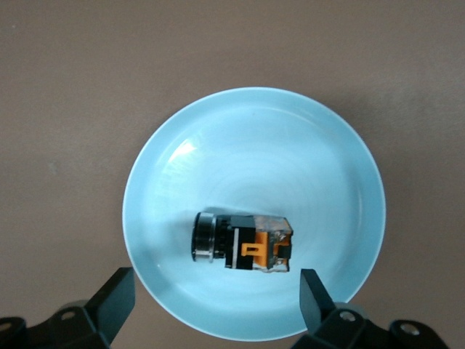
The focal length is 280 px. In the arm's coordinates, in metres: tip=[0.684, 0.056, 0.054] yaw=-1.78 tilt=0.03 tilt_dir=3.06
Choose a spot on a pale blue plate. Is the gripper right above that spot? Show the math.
Pale blue plate: pixel (264, 150)
Going straight down, the gripper lands at: (219, 267)
Gap right in the picture ≈ 0.033 m
Gap up in the picture ≈ 0.076 m
Picture right, in the arm's axes = (cos(yaw), sin(yaw)) = (cos(-1.78), sin(-1.78)) = (-0.208, -0.978)
Picture up, in the arm's axes = (-sin(yaw), cos(yaw)) = (0.978, -0.208)
Move = gap right × picture right + gap up × picture up = 0.033 × (-0.208, -0.978) + 0.076 × (0.978, -0.208) = (0.067, -0.048) m
Target = tip + move = (0.684, 0.056) + (0.067, -0.048) = (0.751, 0.008) m
Distance to move = √(0.067² + (-0.048)²) = 0.082 m
Lined up (within 0.02 m)? 0.082 ≥ 0.02, so no
